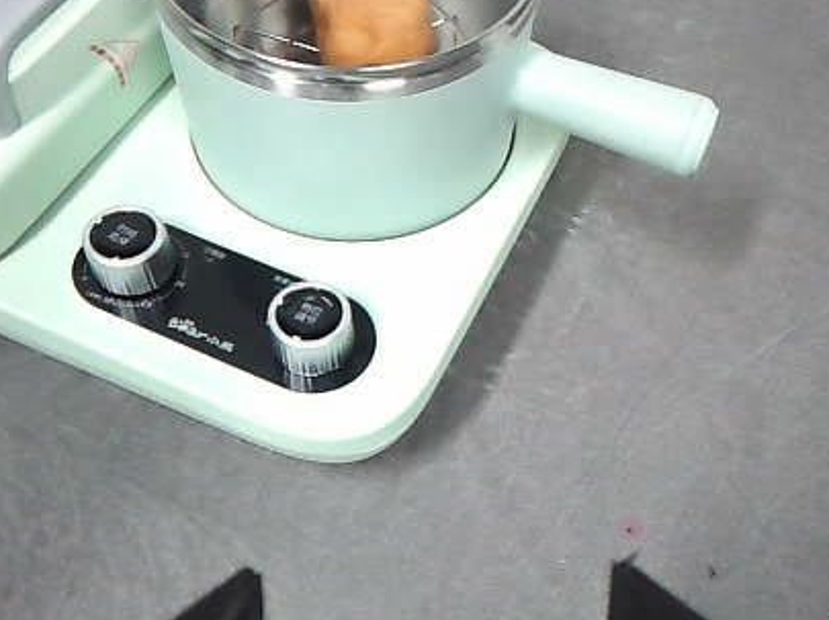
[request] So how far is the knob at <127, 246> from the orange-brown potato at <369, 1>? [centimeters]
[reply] 13.6 cm
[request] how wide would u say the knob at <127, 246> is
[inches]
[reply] 1.3 in
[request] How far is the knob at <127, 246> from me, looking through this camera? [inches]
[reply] 14.6 in
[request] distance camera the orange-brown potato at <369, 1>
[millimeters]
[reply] 364 mm
